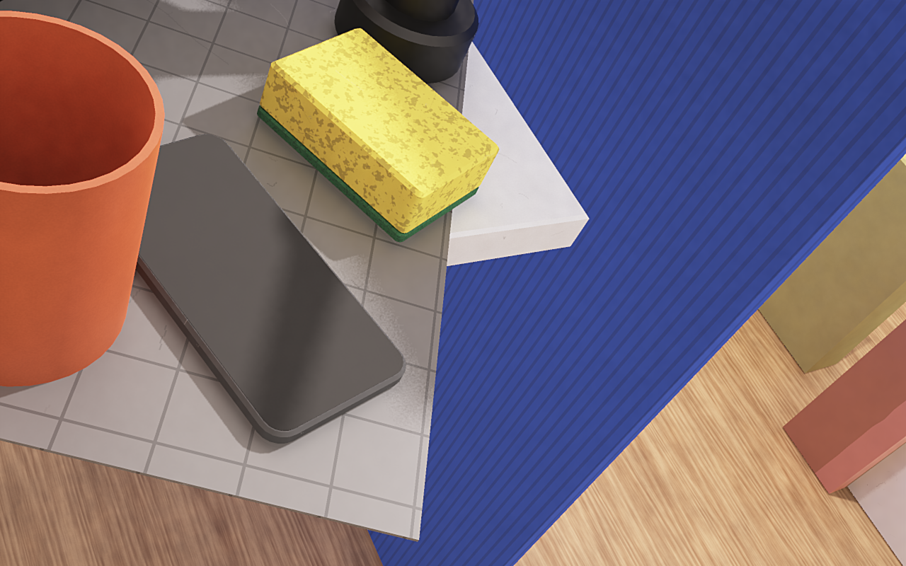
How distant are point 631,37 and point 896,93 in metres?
0.25

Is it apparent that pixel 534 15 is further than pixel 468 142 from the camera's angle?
Yes

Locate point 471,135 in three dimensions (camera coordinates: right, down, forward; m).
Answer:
(0.010, -0.075, 0.506)

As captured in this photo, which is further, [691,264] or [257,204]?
[691,264]

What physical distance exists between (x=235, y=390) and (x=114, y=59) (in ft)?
0.44

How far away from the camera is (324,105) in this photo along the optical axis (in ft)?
1.57

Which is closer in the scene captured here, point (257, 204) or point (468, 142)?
point (257, 204)

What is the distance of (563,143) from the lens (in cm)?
92.7

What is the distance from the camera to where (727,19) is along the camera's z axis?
0.75 meters

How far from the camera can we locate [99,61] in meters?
0.35

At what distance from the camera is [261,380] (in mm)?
402

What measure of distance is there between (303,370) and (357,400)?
26 millimetres

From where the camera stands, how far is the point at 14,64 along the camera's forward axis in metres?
0.35

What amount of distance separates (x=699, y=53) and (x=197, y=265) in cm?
49.2

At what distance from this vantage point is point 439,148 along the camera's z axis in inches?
19.29

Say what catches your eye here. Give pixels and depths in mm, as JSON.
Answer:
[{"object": "sponge", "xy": [376, 131], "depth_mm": 481}]

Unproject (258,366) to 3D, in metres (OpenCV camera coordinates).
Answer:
(-0.079, 0.034, 0.406)

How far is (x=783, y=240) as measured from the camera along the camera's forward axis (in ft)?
2.41
